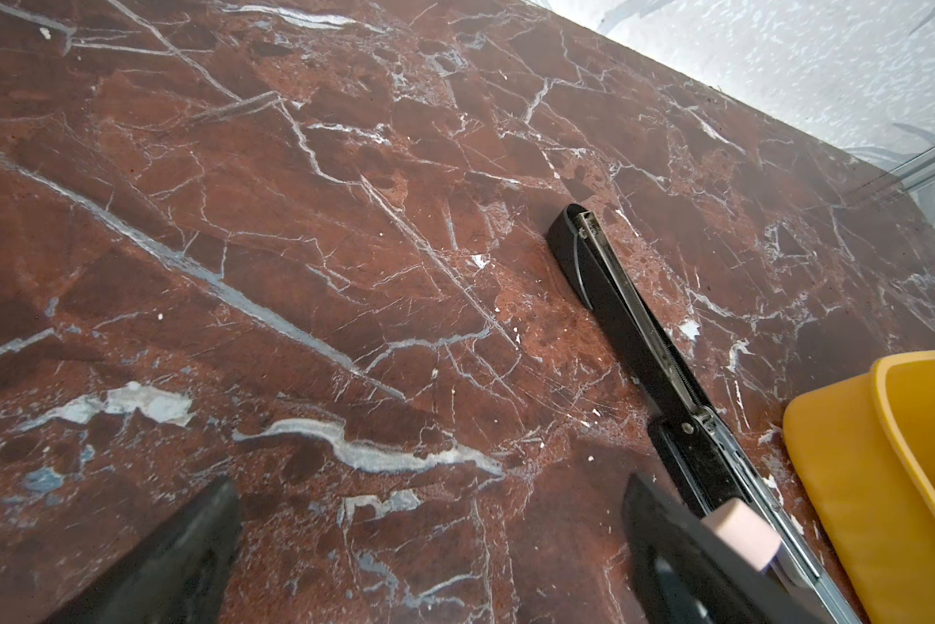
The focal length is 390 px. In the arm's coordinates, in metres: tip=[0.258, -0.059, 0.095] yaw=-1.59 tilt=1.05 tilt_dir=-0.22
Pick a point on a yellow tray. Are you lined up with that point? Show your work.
Yellow tray: at (886, 432)
Where the gripper would land if lowered straight down: (355, 514)
Gap right in the image ≈ 0.271 m
Gap up in the image ≈ 0.034 m
Image right, in the arm's axes = (cos(yaw), sin(yaw)) = (cos(-1.59), sin(-1.59)) = (-0.019, -1.000)
Image up, in the arm's axes = (-sin(yaw), cos(yaw)) = (1.000, -0.019)
Move = gap right * image right + gap up * image up = 0.271 * (-0.019, -1.000) + 0.034 * (1.000, -0.019) = (0.029, -0.272) m
New position = tip + move = (0.258, -0.059) + (0.029, -0.272) = (0.287, -0.331) m
Distance to move = sqrt(0.029^2 + (-0.272)^2) = 0.274 m
Lined up (within 0.02 m)? 0.274 >= 0.02, so no
